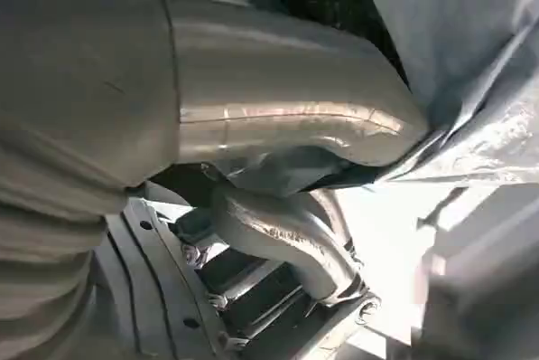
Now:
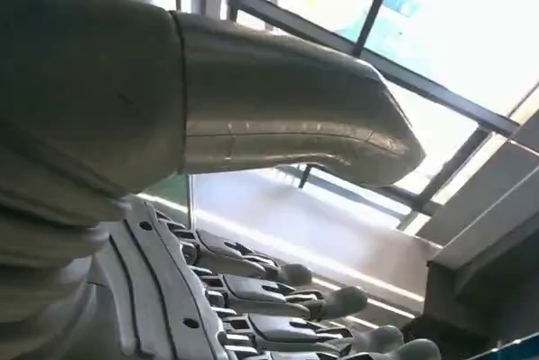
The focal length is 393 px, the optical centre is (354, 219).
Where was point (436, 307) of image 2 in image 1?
[433, 329]
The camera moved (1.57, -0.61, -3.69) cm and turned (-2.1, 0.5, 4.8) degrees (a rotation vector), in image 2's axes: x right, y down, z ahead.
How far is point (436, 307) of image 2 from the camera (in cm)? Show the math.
Match in image 1: (433, 329)
Lens distortion: small
Corrected for the turn = (433, 329) rotated by (2.1, -0.5, -4.8) degrees = (437, 307)
Disparity in x = 437 - 436 = 1 px, too small to triangulate
Depth: about 578.1 cm
